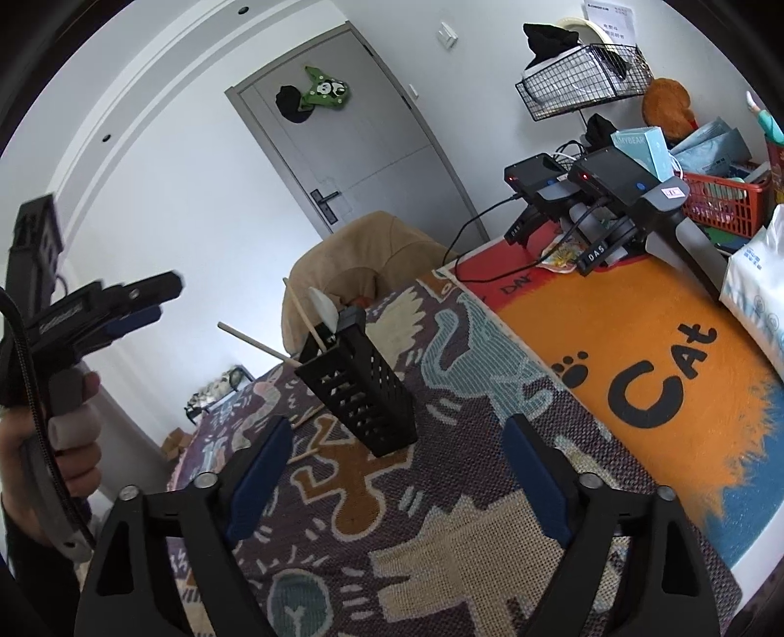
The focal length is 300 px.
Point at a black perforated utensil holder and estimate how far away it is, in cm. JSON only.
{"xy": [352, 379], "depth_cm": 22.7}
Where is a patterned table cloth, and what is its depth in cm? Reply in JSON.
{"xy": [426, 538], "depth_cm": 17.8}
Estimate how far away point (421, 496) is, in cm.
21.0
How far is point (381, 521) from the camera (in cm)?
20.9
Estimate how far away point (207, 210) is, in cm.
146.0
